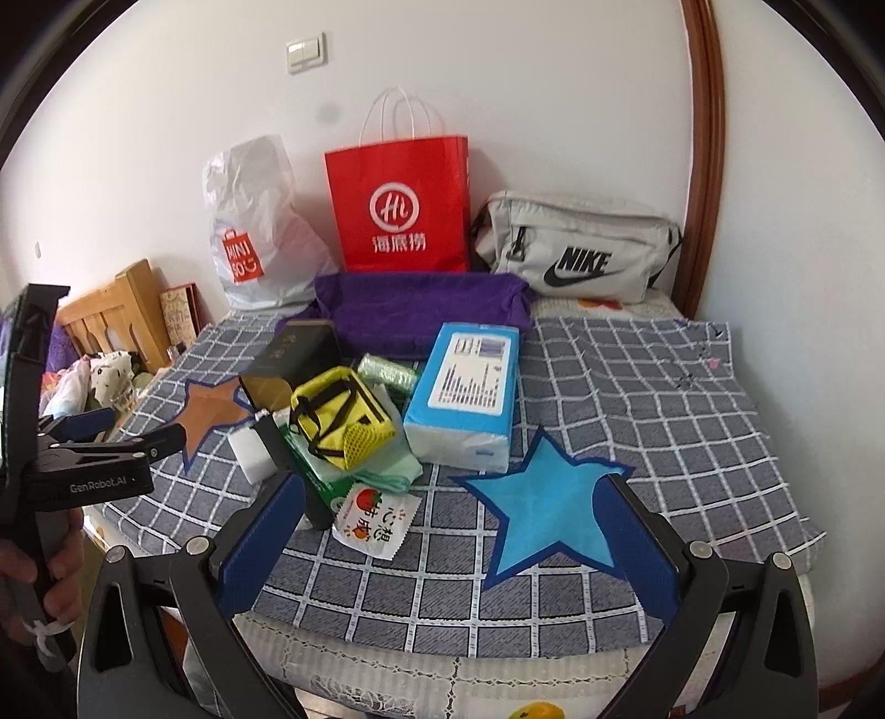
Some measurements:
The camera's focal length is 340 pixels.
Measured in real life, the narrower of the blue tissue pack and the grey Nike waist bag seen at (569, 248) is the blue tissue pack.
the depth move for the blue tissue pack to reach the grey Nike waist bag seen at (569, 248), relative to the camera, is farther
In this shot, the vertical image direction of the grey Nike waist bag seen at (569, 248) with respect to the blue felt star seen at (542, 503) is up.
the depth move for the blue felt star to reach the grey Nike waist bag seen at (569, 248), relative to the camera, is farther
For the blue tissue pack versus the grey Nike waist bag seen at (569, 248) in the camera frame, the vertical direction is down.
